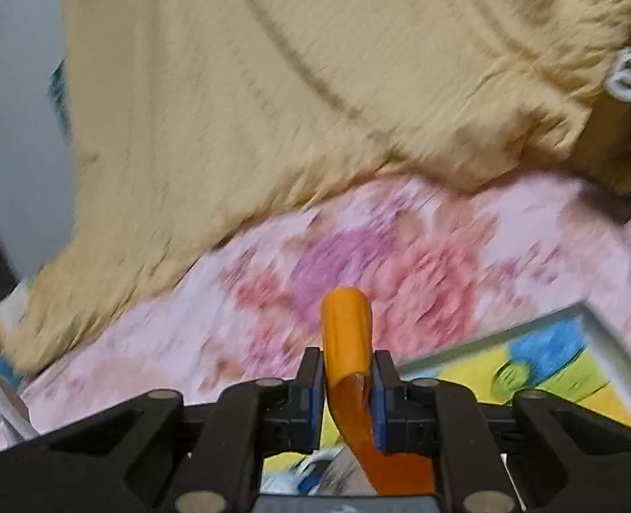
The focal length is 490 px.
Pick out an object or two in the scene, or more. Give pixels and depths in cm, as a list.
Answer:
- orange strip [347,333]: 13.8 cm

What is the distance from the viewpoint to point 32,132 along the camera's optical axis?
1.24 m

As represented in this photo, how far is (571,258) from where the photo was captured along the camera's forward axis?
458mm

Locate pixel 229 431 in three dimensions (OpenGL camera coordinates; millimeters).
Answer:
(-15, -29, -79)

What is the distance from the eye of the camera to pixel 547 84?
20.31 inches

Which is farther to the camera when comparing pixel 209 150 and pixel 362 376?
pixel 209 150

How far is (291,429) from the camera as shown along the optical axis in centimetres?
9.6

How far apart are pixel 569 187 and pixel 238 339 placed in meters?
0.42

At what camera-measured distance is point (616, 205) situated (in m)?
0.47

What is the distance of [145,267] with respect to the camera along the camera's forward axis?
0.74m

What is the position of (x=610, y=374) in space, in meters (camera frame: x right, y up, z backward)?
(0.227, -0.094, -0.325)

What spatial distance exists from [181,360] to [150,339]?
0.07 metres

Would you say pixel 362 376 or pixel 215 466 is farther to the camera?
pixel 362 376

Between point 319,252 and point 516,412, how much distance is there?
52.7cm

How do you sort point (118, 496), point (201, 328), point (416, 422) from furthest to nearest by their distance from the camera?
point (201, 328)
point (416, 422)
point (118, 496)

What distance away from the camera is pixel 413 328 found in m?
0.50

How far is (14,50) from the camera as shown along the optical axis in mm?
1160

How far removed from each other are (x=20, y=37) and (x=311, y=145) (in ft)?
3.58
